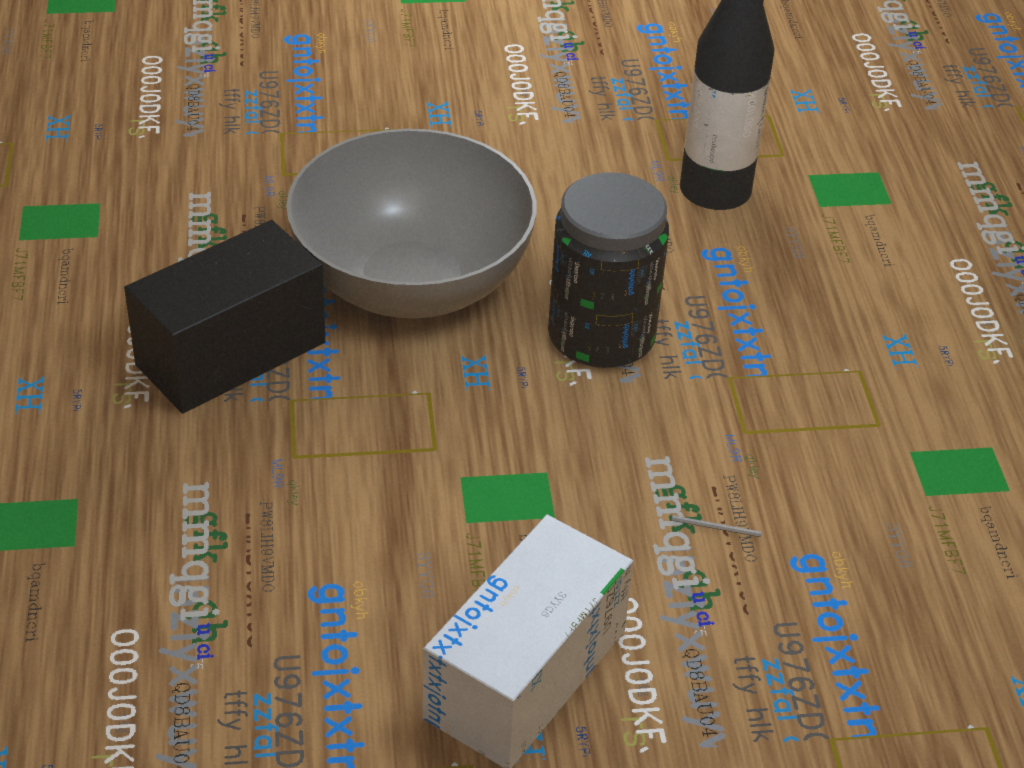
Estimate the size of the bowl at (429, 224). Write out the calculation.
Actual span ~ 18.4 cm
Edges: (289, 224), (533, 224)
Span in pixels = 533 - 289 = 244 px
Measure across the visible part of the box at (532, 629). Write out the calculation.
Actual span ~ 14.9 cm
Edges: (447, 732), (603, 544)
Span in pixels = sqrt((603 - 447)**2 + (732 - 544)**2) = 244 px
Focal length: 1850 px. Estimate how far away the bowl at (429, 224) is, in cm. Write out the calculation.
Distance = focal length * actual span / span in pixels = 1850 * 18.4 / 244 = 139.5 cm
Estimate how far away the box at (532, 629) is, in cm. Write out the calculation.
Distance = focal length * actual span / span in pixels = 1850 * 14.9 / 244 = 113.0 cm
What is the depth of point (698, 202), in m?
1.511
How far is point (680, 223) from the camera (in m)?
1.495
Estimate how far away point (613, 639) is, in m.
1.179
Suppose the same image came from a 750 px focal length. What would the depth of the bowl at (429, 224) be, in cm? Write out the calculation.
Distance = focal length * actual span / span in pixels = 750 * 18.4 / 244 = 56.6 cm
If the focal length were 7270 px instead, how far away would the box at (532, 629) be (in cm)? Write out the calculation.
Distance = focal length * actual span / span in pixels = 7270 * 14.9 / 244 = 443.9 cm
